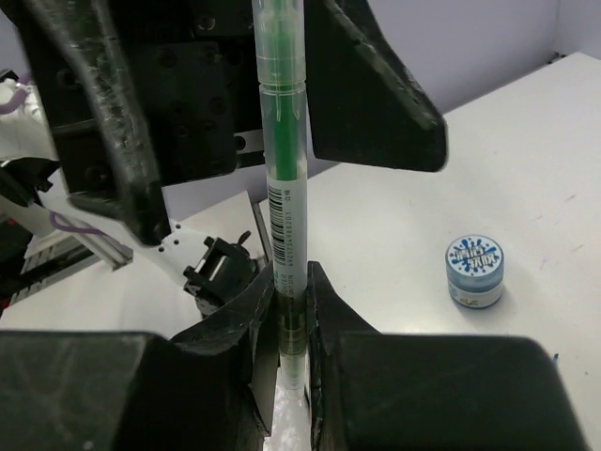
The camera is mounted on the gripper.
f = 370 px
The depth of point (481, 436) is 2.9 centimetres.
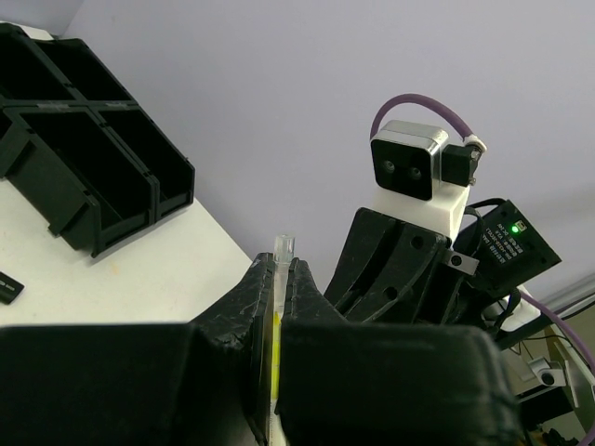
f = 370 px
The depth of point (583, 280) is 65.0 centimetres.
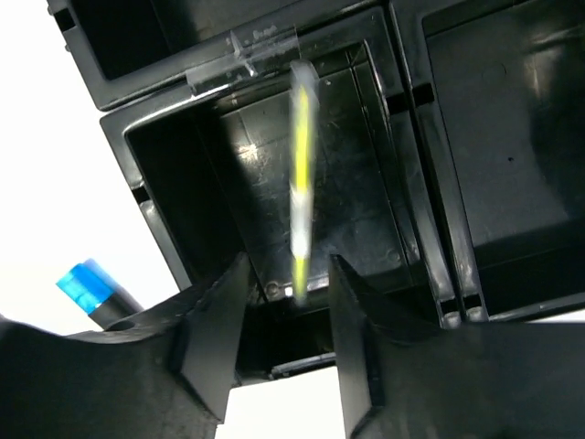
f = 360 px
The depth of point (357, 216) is 22.5 centimetres.
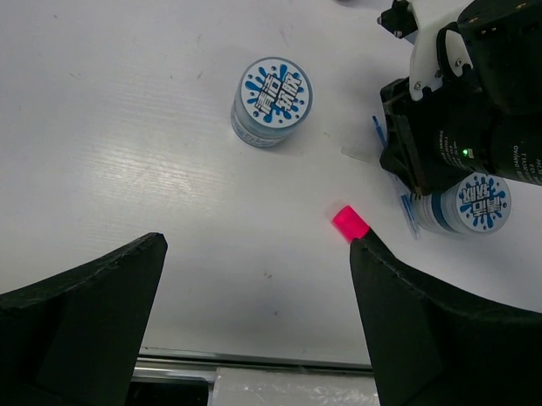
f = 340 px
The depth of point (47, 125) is 31.3 centimetres.
